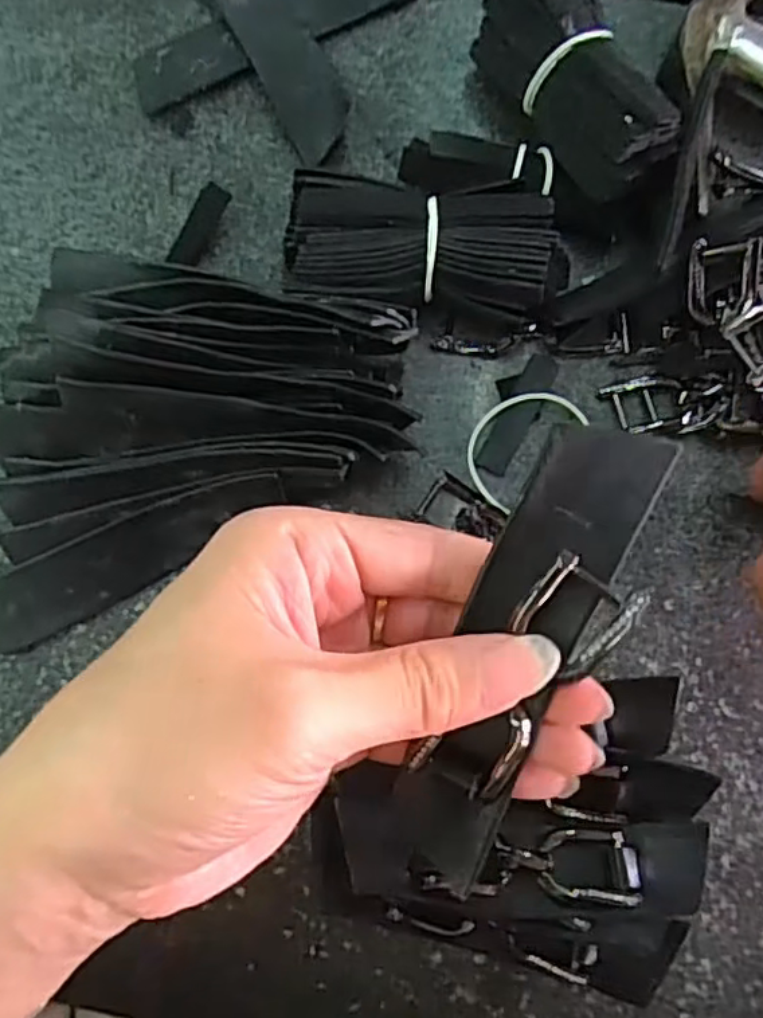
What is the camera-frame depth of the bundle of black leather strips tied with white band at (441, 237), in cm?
27.3
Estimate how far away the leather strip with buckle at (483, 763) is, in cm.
18.7
